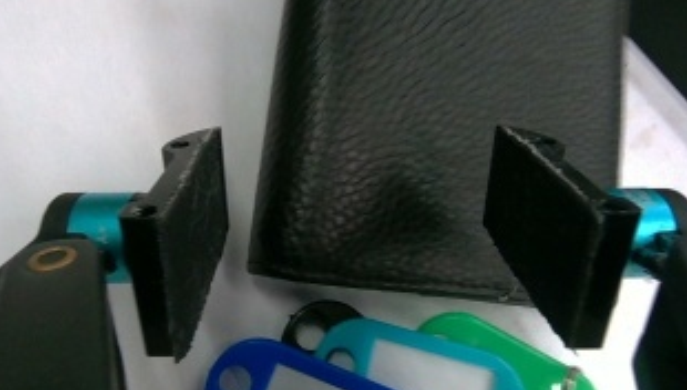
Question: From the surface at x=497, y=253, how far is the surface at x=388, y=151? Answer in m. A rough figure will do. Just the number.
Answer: 0.03

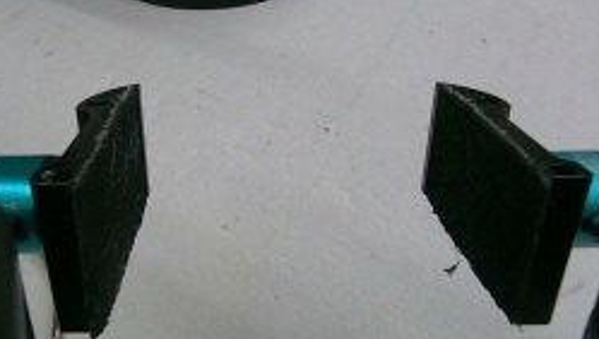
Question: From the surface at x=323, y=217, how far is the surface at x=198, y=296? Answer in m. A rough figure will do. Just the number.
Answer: 0.05

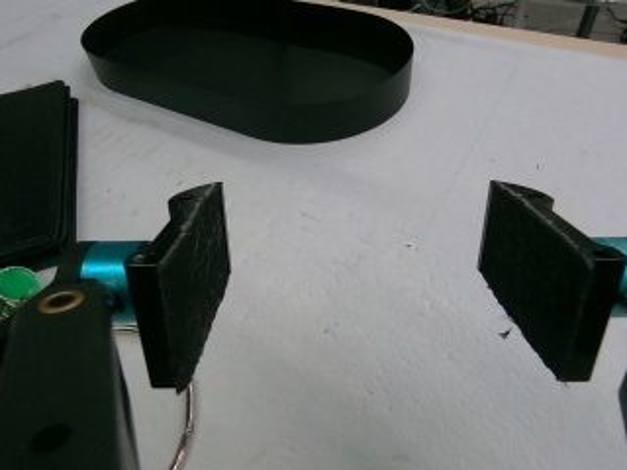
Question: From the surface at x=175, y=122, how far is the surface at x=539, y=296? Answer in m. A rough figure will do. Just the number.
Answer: 0.29

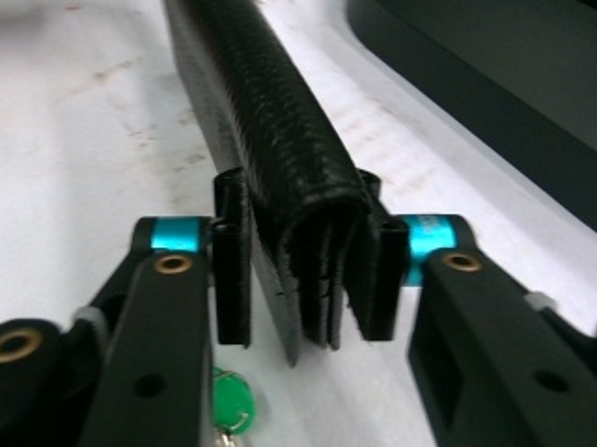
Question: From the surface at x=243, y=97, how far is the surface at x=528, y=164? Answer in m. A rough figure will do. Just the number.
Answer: 0.14

